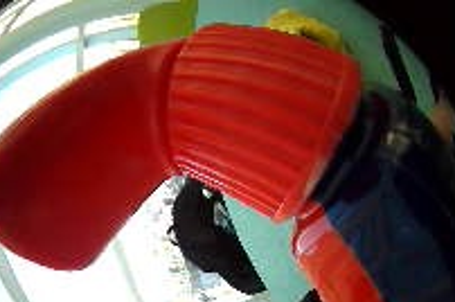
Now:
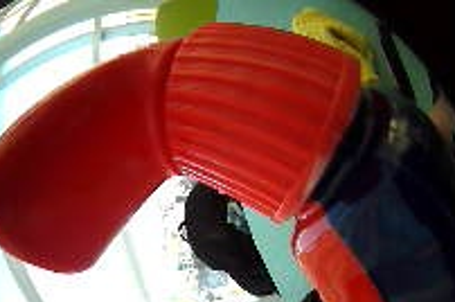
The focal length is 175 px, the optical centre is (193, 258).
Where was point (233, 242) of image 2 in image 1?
[221, 243]
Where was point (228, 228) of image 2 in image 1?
[216, 230]
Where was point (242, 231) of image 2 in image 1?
[228, 232]
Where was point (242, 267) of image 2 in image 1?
[231, 266]
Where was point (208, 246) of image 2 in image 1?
[198, 248]
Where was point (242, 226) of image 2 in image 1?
[227, 227]
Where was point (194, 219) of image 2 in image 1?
[182, 222]
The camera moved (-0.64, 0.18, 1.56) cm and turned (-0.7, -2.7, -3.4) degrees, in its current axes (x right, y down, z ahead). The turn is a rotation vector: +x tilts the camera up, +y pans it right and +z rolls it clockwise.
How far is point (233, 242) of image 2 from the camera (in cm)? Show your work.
In image 1: (221, 243)
Lens distortion: small
Without the rotation = (221, 243) rotated by (0.7, 2.7, 3.4) degrees = (230, 243)
Parallax in x = 230 − 233 = -3 px, too small to triangulate
Depth ≈ 67.1 cm
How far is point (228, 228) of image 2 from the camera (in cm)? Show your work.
In image 1: (216, 230)
Lens distortion: small
Without the rotation = (216, 230) rotated by (0.7, 2.7, 3.4) degrees = (226, 229)
Parallax in x = 226 − 228 = -2 px, too small to triangulate
Depth ≈ 67.1 cm
